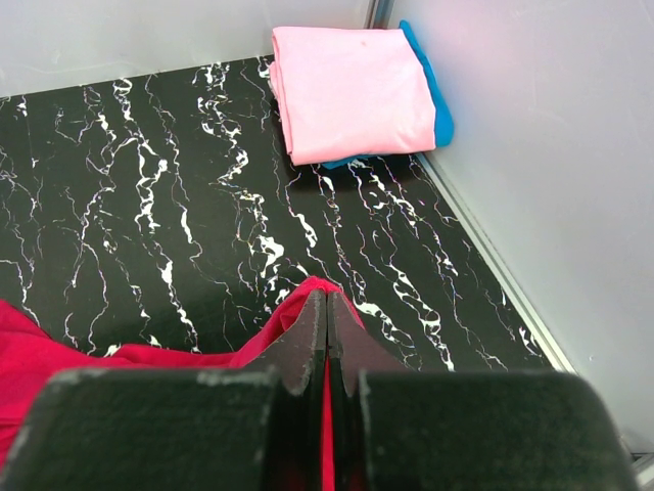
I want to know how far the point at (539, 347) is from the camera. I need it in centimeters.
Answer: 48 centimeters
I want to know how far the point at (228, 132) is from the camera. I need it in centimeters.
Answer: 58 centimeters
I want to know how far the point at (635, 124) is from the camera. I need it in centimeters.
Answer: 37 centimeters
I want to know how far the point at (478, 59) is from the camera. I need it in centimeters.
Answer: 52 centimeters
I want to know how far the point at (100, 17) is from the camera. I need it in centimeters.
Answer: 52 centimeters
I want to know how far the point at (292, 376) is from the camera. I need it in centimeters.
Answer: 8 centimeters
